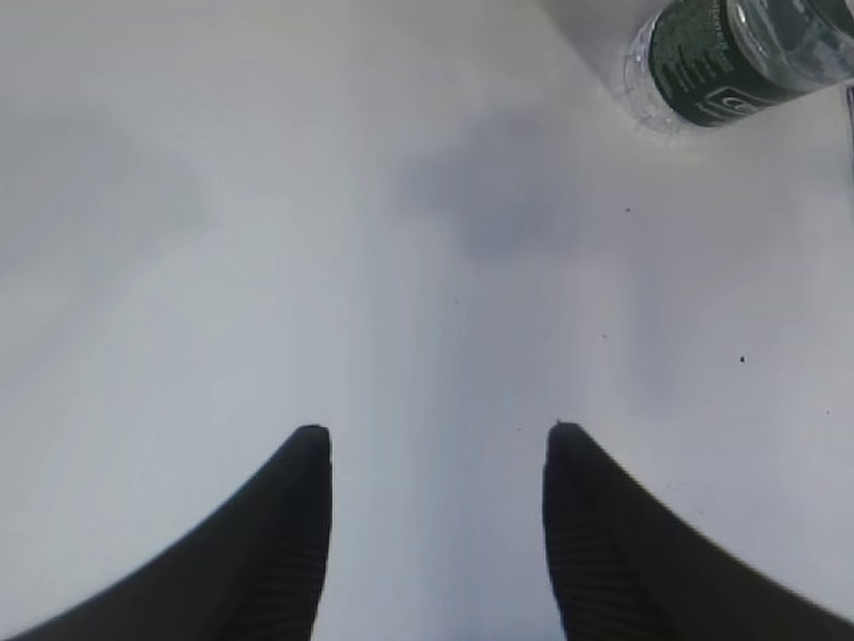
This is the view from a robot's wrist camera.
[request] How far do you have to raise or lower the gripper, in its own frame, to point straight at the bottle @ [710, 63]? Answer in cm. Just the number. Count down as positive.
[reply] -6.6
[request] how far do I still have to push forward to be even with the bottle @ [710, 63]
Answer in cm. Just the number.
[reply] 16.4
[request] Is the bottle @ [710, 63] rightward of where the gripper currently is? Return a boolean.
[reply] True
